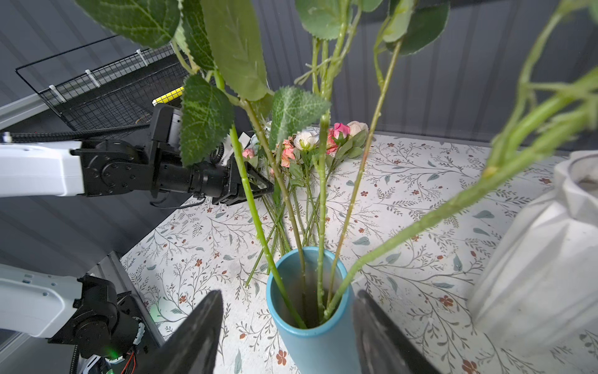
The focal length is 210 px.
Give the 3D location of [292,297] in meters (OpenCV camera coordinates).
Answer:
(0.004, 0.110, 0.213)

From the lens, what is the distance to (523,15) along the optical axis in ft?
1.259

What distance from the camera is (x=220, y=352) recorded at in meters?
0.353

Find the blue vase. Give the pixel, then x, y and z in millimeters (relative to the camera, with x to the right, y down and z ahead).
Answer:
[315,340], at (21, 109, 154)

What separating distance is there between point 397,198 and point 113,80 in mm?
742

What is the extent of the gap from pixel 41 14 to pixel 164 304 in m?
0.624

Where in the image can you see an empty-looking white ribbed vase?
(543, 259)

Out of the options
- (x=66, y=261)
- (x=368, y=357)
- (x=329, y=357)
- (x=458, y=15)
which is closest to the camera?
(x=368, y=357)

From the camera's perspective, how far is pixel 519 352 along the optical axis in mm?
253

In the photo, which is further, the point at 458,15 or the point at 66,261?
the point at 66,261

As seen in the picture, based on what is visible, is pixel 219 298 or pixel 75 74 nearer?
pixel 219 298

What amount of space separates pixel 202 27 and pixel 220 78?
2.5cm

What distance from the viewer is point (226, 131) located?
0.109 meters

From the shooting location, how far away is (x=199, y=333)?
7.0 centimetres

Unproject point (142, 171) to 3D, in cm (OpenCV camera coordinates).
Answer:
(-19.9, -1.3, 28.7)

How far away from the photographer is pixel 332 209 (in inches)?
19.74

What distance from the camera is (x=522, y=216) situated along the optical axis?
0.191 meters

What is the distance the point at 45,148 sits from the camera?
23.6 cm

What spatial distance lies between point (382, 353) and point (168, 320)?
1.605ft
